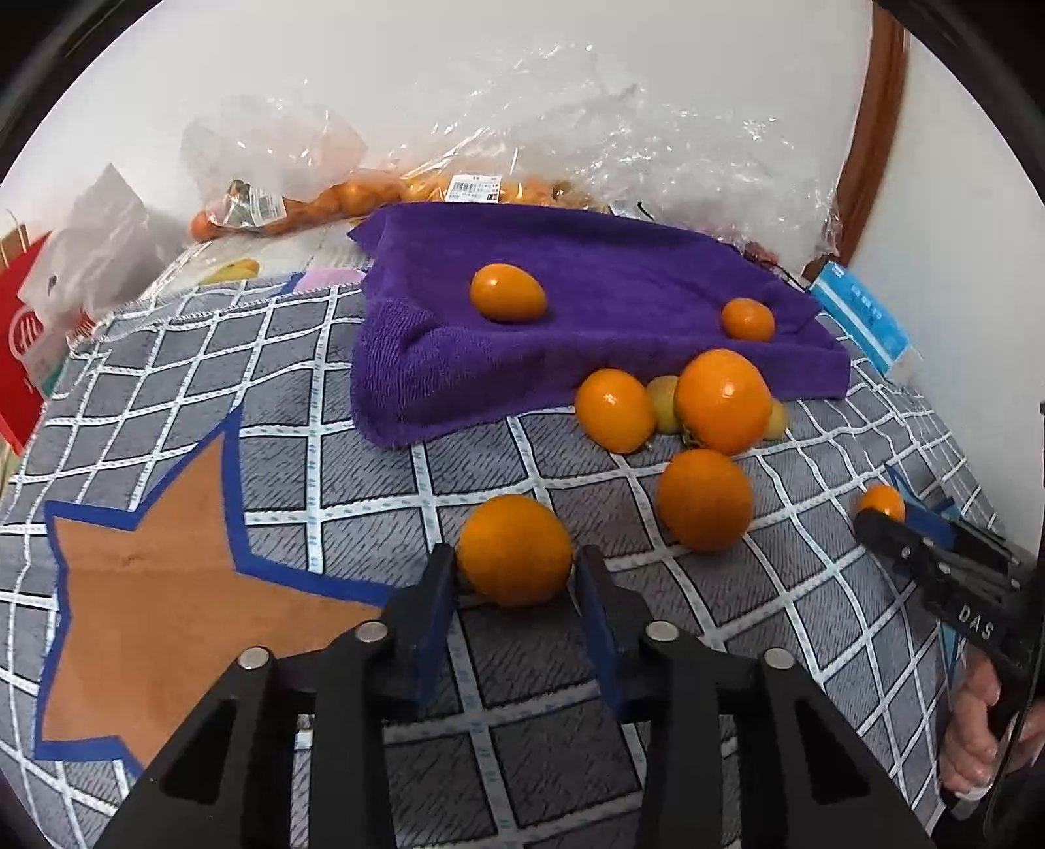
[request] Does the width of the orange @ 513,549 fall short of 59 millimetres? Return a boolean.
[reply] true
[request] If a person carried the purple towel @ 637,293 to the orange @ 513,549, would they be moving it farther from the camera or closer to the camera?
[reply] closer
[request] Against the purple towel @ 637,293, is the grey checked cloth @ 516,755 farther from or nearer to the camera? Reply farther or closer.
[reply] closer
